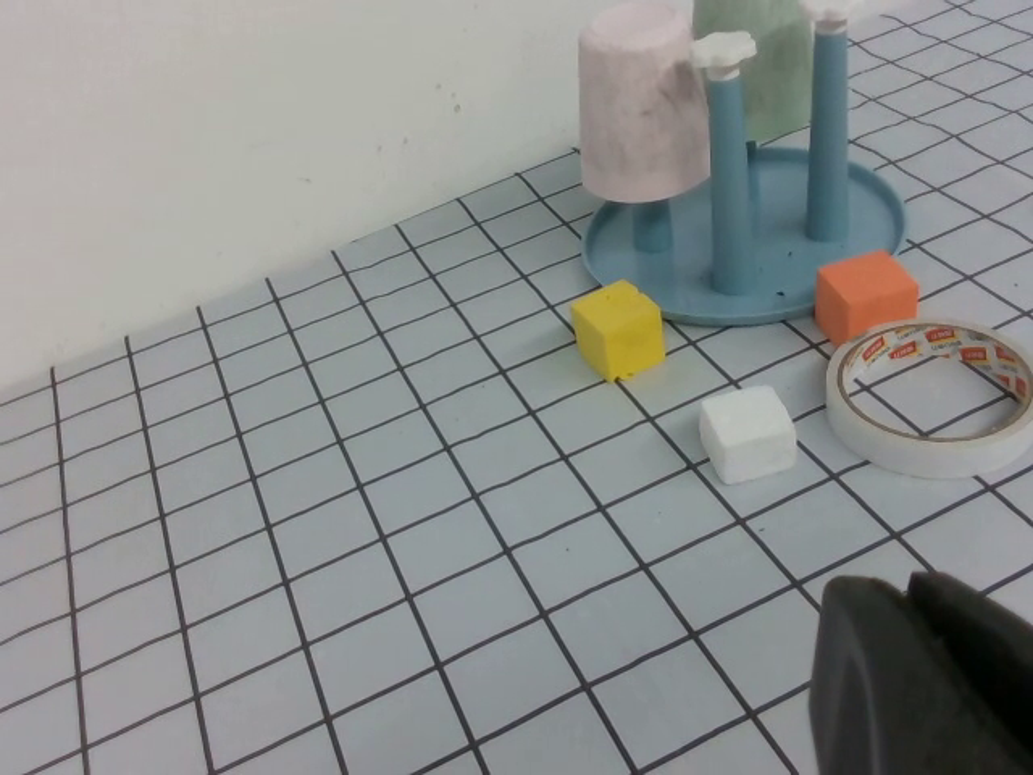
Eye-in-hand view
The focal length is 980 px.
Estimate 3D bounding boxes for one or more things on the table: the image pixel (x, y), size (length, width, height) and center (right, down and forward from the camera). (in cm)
- white cube: [748, 435], [3.8, 3.1, 2.8], [10.4, 2.5, 44.6] cm

